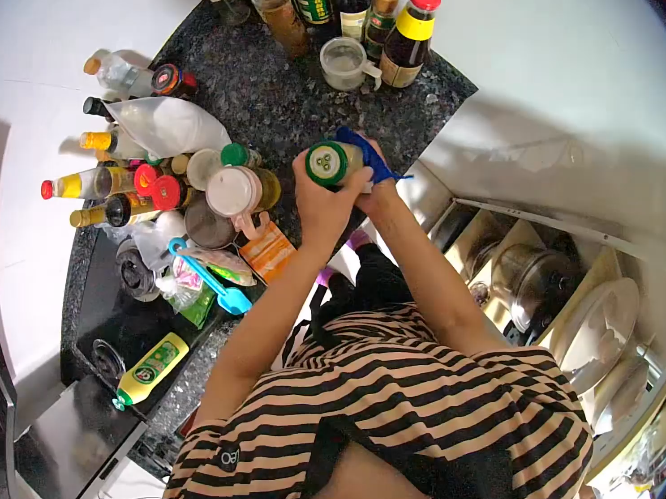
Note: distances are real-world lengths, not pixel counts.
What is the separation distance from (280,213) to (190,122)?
252 mm

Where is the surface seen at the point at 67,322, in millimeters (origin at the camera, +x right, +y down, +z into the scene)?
(-1018, 279, 657)

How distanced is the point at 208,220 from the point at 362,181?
335mm

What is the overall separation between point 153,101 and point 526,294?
2.881 feet

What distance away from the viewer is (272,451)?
0.182 metres

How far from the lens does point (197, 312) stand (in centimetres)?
57.1

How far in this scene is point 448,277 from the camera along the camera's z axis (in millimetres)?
384

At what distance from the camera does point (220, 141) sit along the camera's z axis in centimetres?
47.2

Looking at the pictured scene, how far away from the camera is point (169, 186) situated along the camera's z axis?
0.424 meters

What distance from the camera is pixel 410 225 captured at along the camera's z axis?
1.362 ft

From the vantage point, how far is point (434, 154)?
1.250 meters

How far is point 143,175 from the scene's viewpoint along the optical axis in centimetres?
44.0

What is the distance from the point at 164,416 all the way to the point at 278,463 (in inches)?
35.83

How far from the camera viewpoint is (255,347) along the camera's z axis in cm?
30.6

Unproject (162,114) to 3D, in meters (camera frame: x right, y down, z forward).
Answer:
(-0.286, -0.237, 0.362)

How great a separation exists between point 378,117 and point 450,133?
99.2 cm

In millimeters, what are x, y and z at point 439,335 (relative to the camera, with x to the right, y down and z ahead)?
(163, 129, 382)

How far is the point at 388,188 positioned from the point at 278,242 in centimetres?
24.8
